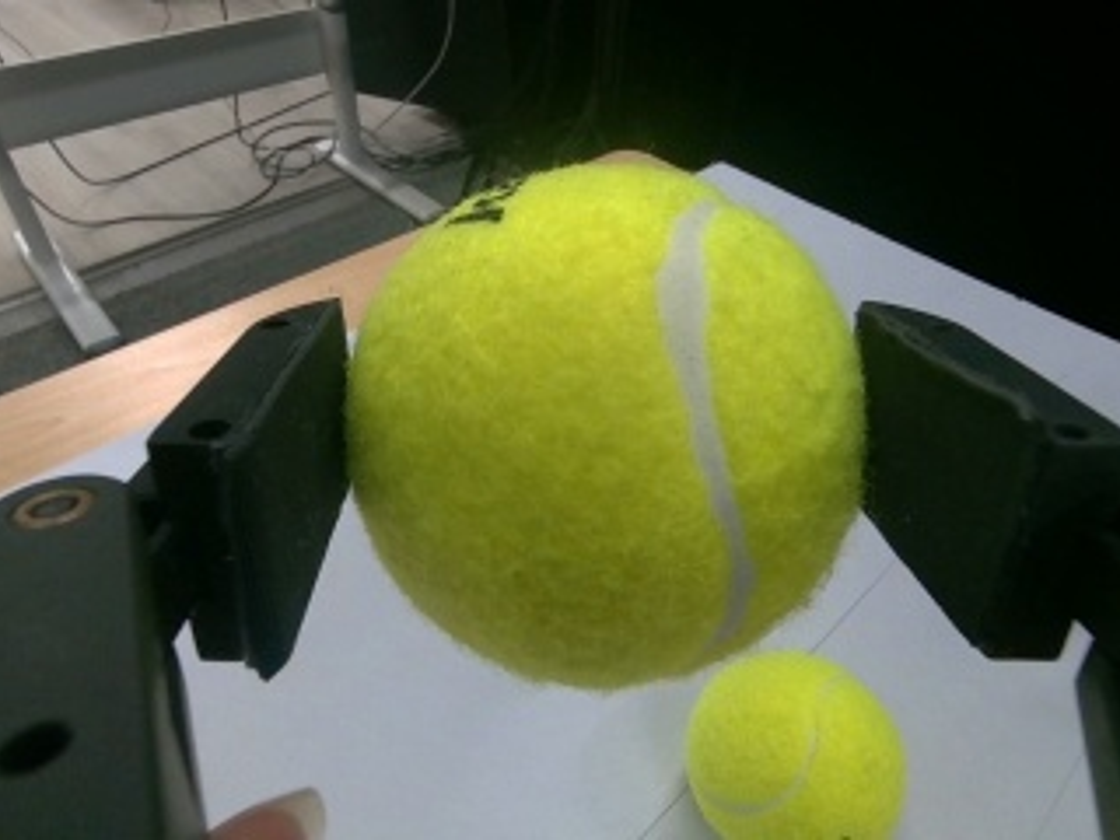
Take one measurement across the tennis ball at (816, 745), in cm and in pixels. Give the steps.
Actual size ≈ 6.3 cm
Edges: (687, 745), (901, 745)
Size in pixels = 901 - 687 = 214 px
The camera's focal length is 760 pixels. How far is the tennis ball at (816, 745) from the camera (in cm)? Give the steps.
Depth = focal length × actual size / size in pixels = 760 × 6.3 / 214 = 22.4 cm
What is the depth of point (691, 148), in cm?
156.4
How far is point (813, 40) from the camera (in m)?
1.243
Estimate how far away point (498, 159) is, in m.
2.066
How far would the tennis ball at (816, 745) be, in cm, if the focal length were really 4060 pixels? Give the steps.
Depth = focal length × actual size / size in pixels = 4060 × 6.3 / 214 = 119.5 cm
